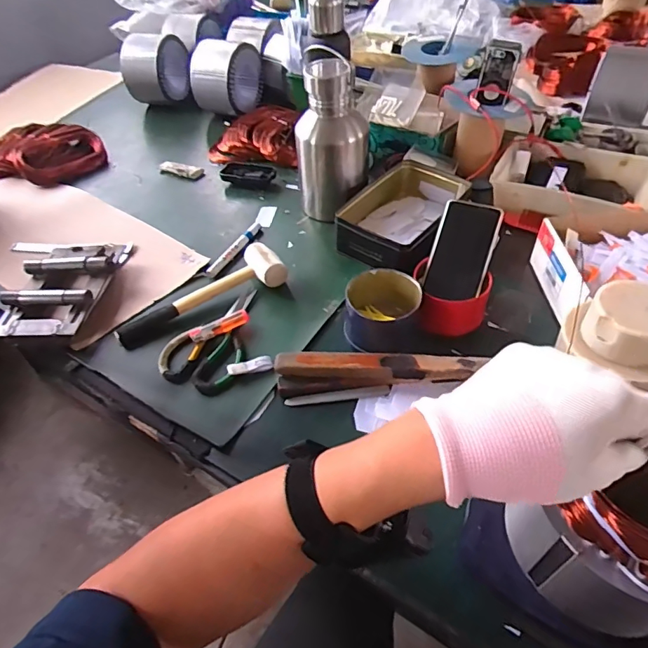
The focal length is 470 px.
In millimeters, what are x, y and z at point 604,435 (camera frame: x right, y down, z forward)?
(147, 59, 246)

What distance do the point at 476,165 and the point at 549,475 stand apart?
2.357 feet

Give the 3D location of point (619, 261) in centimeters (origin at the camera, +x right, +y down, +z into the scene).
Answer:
(41.8, -8.8, 66.4)

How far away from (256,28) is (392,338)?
1036 millimetres

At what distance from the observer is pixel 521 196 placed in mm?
798

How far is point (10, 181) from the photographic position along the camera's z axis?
1.014 m

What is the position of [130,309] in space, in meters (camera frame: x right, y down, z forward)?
(-0.295, -0.022, 0.718)

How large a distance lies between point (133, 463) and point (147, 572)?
1.277 m

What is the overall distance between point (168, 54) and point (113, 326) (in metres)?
0.828

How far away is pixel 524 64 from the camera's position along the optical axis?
4.028ft

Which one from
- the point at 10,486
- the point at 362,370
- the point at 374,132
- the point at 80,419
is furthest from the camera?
the point at 80,419

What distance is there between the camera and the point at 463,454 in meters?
0.247

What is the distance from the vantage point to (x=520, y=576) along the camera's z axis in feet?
1.382

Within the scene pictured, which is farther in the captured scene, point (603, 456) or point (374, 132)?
point (374, 132)

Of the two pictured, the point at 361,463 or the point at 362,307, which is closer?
the point at 361,463

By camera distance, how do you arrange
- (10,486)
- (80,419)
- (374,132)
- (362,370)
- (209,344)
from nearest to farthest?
(362,370), (209,344), (374,132), (10,486), (80,419)

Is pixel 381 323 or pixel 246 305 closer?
pixel 381 323

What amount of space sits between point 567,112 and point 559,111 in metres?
0.016

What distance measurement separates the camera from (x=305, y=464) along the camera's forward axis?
0.297 meters

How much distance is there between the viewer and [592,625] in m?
0.384

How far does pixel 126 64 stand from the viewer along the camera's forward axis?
1.180m

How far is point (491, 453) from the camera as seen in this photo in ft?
0.808

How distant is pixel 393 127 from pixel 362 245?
0.338 metres
